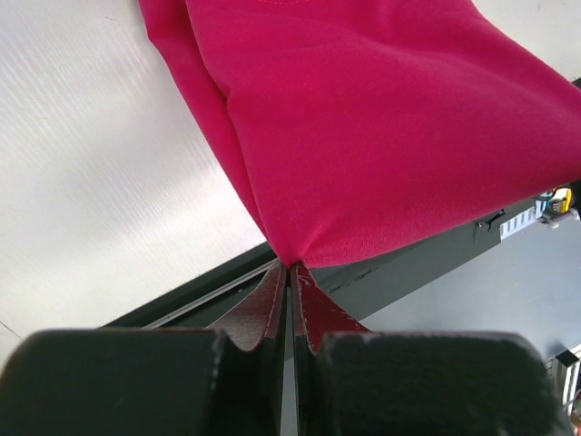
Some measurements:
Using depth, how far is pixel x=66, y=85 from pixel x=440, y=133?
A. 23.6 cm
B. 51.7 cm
A.
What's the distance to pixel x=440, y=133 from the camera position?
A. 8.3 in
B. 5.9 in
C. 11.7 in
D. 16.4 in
B.
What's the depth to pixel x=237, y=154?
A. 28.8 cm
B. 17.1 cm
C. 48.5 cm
B.
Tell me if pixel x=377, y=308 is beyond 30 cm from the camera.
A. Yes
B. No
A.
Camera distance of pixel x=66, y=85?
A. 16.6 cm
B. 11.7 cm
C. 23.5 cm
C.
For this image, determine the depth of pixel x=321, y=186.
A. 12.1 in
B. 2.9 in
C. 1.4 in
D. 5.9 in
D.
